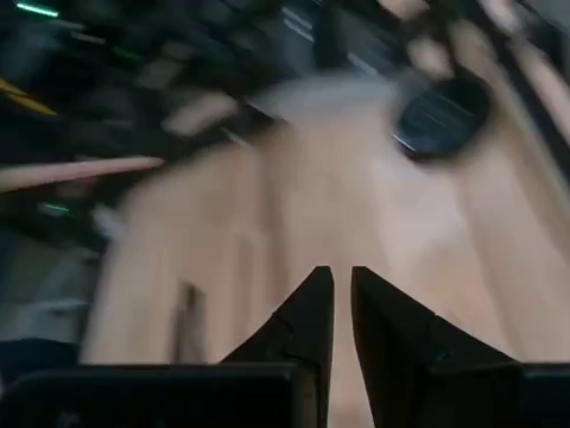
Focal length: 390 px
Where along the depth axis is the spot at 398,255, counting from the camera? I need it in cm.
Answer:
43.2 centimetres
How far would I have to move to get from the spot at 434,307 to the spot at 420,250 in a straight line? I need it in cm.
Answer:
6.6 centimetres
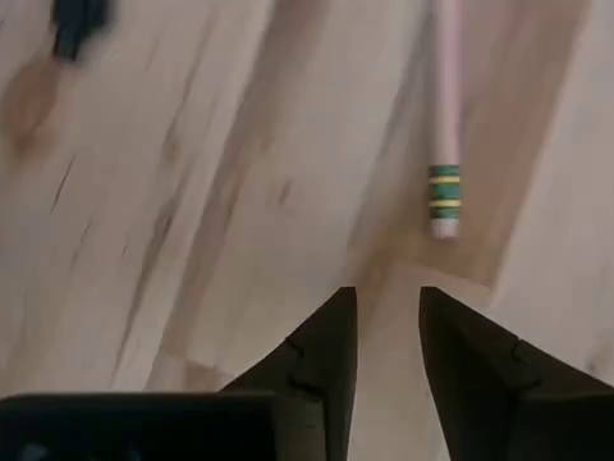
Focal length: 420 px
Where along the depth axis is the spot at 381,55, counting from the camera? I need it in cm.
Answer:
12.6 centimetres
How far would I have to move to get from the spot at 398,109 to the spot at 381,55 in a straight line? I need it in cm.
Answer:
1.8 centimetres
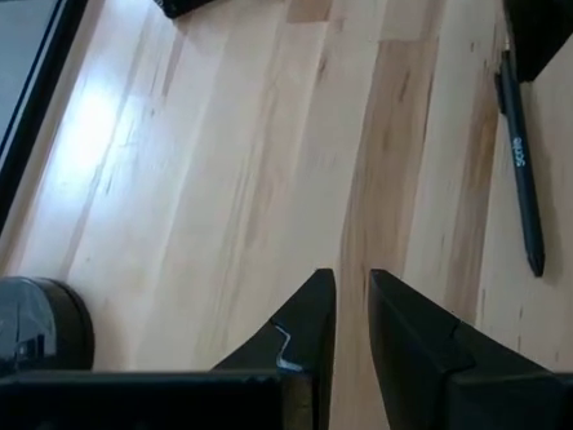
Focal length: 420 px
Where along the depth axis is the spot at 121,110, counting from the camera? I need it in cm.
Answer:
38.5 centimetres
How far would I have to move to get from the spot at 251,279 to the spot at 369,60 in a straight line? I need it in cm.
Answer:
18.0 centimetres
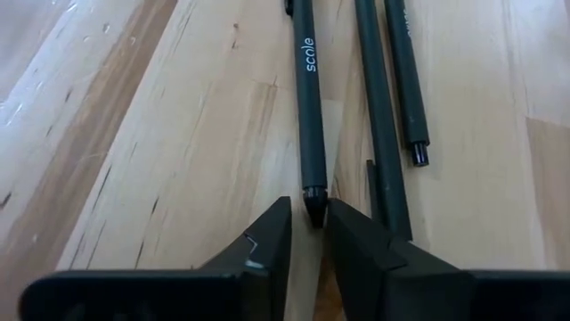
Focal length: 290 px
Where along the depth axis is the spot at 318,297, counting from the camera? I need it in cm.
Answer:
9.7 centimetres
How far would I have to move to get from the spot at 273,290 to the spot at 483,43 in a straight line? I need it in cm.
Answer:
16.6 centimetres
